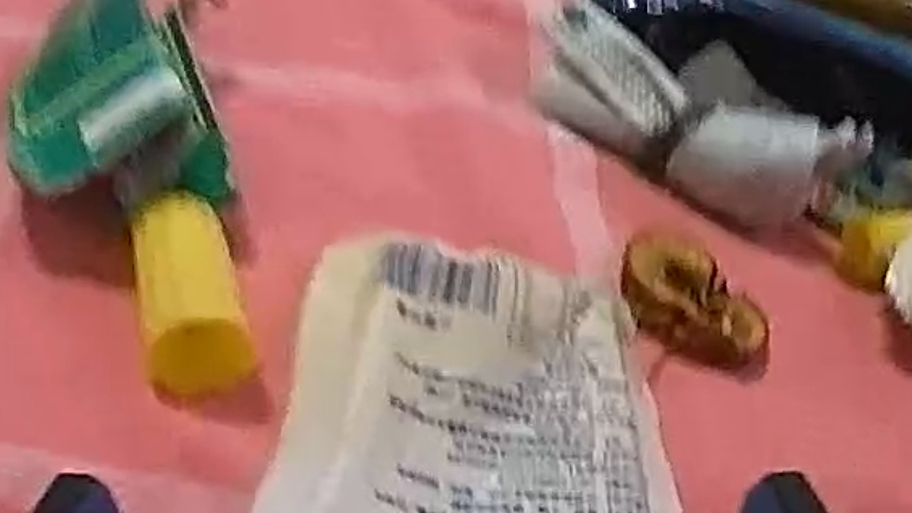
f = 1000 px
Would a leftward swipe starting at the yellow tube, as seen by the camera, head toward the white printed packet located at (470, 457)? no
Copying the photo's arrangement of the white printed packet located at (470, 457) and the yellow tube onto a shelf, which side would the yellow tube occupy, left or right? left
